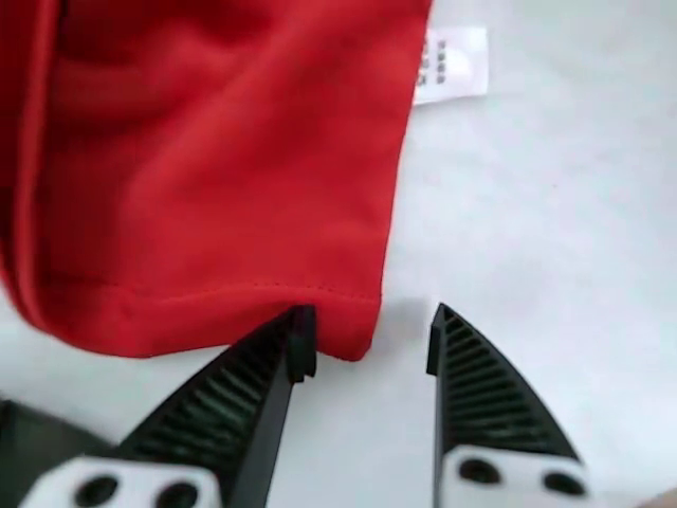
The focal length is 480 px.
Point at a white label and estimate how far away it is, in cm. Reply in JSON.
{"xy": [450, 66], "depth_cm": 10.7}
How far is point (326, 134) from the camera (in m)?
0.112
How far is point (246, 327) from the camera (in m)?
0.129
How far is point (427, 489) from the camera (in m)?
0.157
